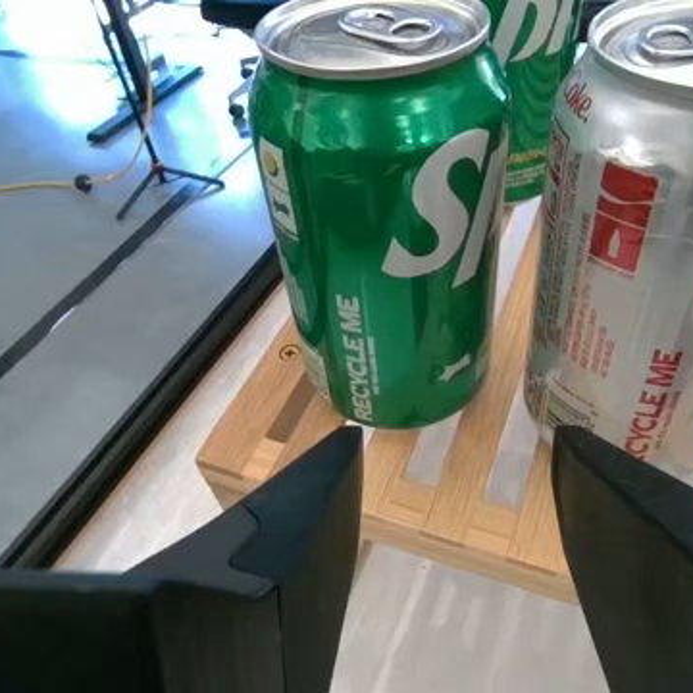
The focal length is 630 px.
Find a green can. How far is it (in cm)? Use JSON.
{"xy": [376, 89], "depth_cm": 13.0}
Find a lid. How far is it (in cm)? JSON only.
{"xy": [333, 39], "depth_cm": 13.7}
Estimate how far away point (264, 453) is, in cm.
21.5
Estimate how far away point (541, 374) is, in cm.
17.8
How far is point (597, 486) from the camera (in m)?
0.084
